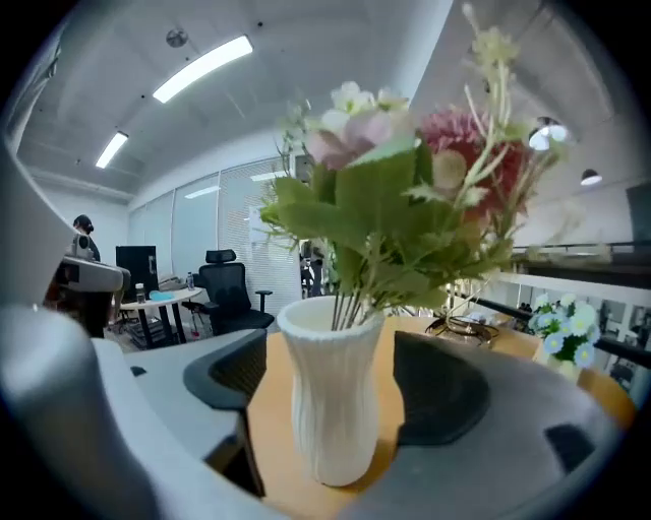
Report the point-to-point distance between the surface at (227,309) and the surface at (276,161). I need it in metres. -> My estimate is 1.74 meters.
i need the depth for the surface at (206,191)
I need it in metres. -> 1.73 meters or so.
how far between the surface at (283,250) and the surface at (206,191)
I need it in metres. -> roughly 1.49 meters
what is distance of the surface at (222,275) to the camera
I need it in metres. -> It's roughly 1.39 meters from the lens.
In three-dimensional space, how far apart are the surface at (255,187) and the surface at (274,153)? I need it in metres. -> Around 0.47 meters.
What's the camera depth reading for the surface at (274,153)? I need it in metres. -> Its depth is about 1.59 meters.
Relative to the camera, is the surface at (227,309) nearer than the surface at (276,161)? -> Yes
